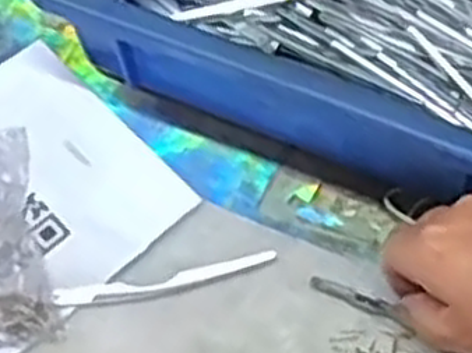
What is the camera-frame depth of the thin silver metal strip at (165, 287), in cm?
46.9
